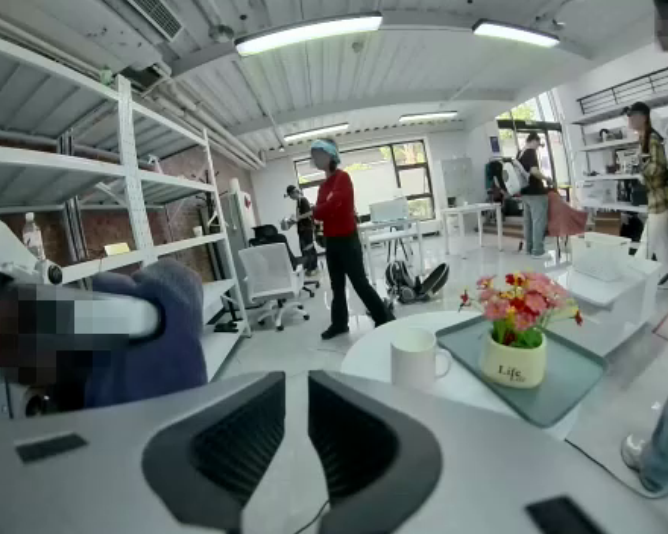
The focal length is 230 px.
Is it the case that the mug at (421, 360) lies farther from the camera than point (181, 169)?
nope
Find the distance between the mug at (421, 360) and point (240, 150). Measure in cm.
Roughly 406.7 centimeters.
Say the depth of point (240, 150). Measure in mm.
Somewhere near 3400 millimeters.
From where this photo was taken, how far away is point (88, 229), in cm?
It's 94.4 centimeters away.
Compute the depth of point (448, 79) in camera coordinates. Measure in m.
I'd say 2.807 meters.
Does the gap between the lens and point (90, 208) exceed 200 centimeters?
nope
